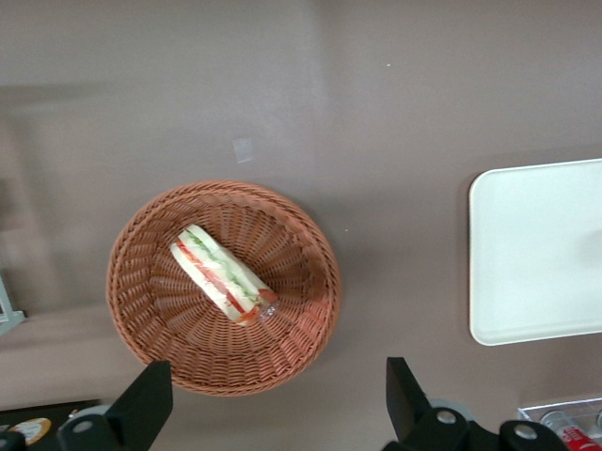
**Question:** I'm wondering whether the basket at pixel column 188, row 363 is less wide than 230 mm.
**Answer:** No

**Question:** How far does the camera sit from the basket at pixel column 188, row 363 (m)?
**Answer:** 0.509

